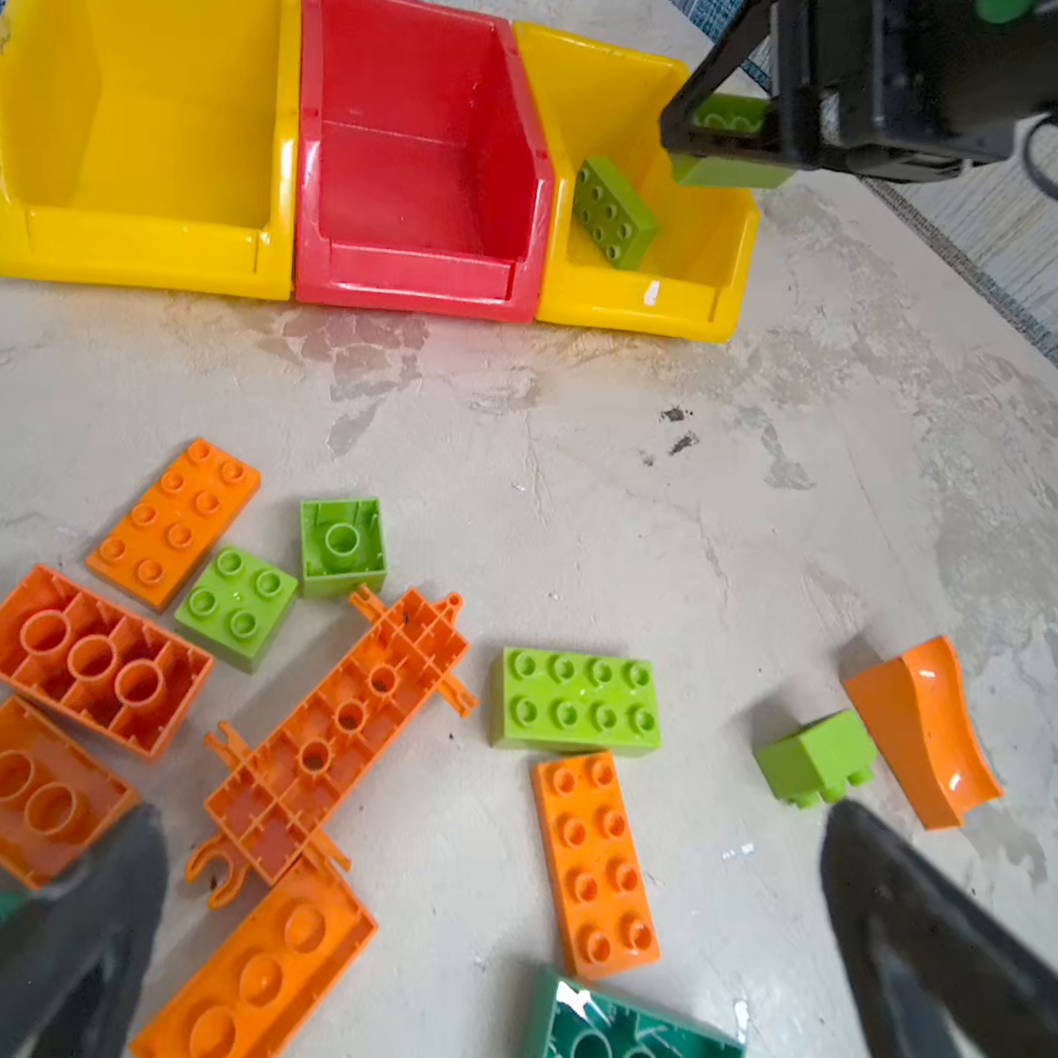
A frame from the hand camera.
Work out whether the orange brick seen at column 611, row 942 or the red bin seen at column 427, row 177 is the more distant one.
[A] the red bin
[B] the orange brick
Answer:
[A] the red bin
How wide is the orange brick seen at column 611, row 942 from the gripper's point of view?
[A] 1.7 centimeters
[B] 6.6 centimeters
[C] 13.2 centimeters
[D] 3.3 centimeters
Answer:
[D] 3.3 centimeters
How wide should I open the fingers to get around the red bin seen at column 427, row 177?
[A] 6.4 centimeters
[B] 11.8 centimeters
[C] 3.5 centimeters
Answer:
[B] 11.8 centimeters
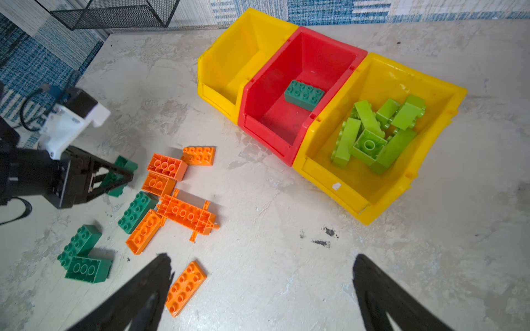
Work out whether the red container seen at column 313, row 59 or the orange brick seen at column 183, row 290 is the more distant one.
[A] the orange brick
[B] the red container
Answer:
[B] the red container
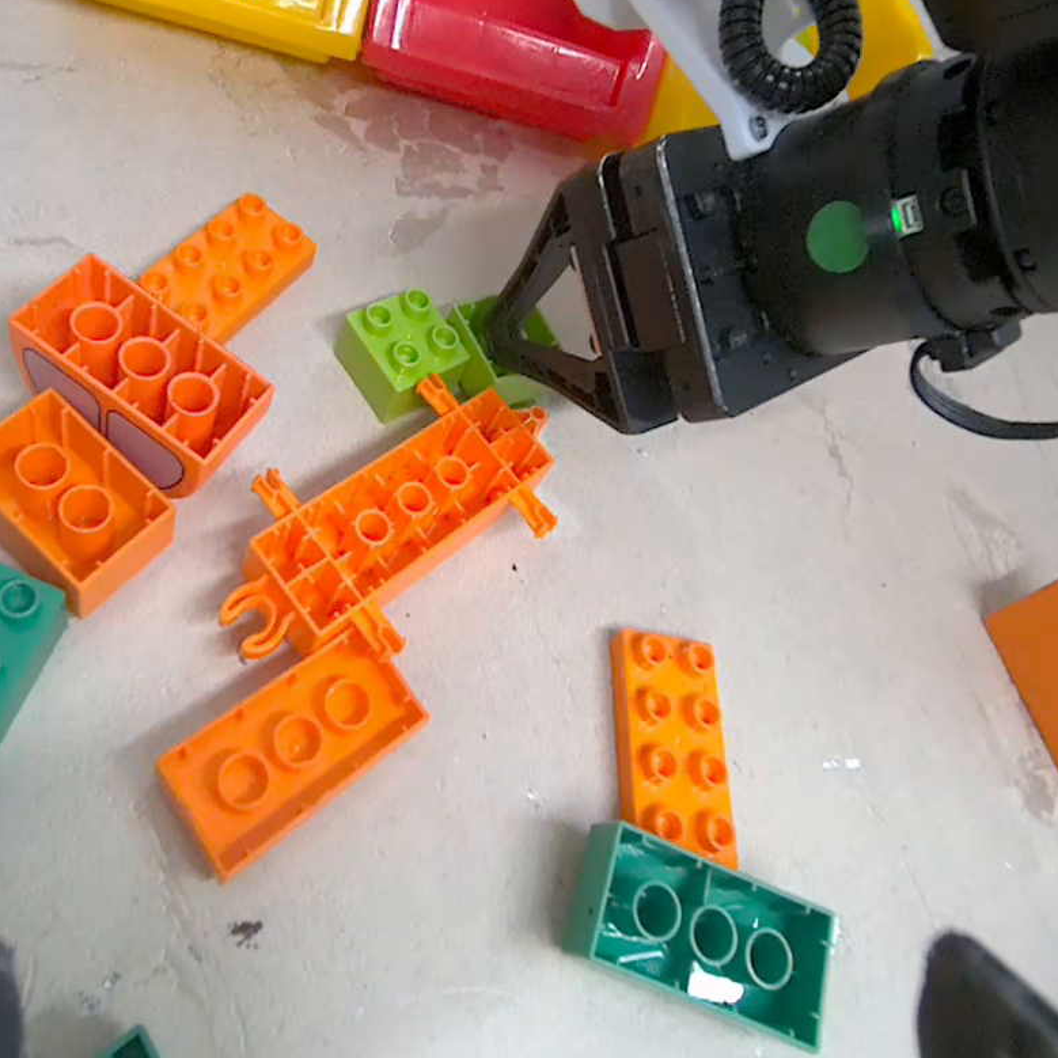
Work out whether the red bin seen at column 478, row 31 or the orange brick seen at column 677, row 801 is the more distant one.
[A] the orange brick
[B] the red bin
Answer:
[B] the red bin
